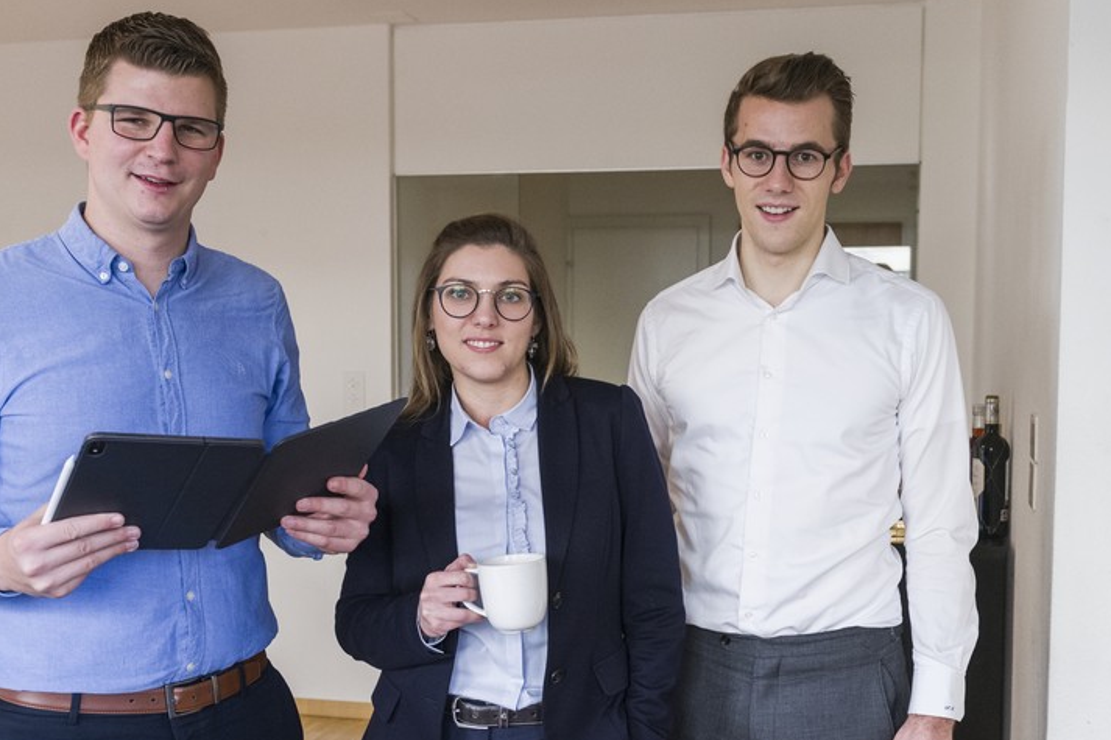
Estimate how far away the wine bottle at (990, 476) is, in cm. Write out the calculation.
Opposite edges: (991, 394), (990, 539)
Physical span ≈ 38.5 cm
Span in pixels = √((991 - 990)² + (539 - 394)²) = 145 px
Focal length ≈ 1190 px
Distance from the camera = focal length · physical span / span in pixels = 1190 · 38.5 / 145 = 316.0 cm
